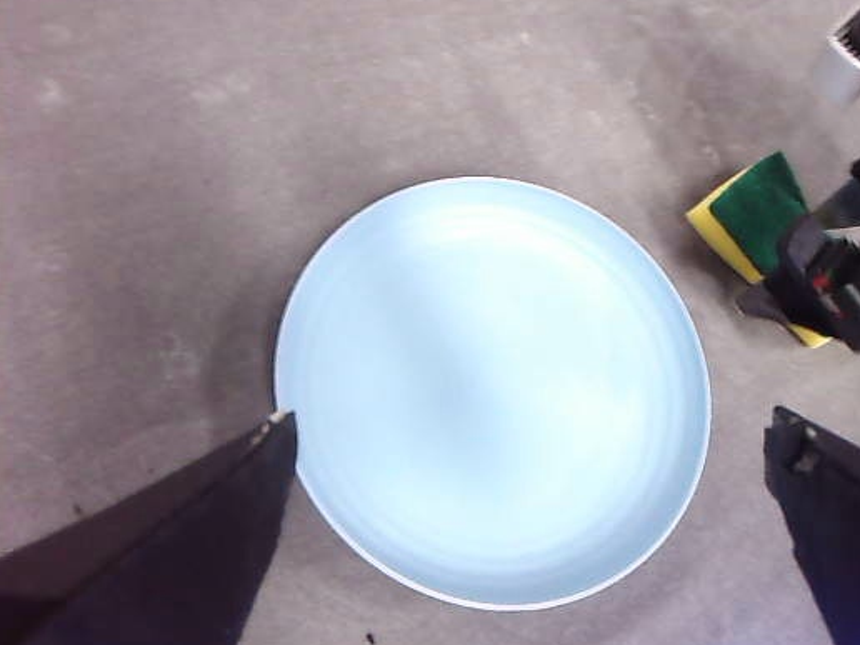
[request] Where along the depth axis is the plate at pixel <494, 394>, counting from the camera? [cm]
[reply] Approx. 36.0 centimetres
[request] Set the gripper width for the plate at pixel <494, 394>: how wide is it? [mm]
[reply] Approx. 203 millimetres
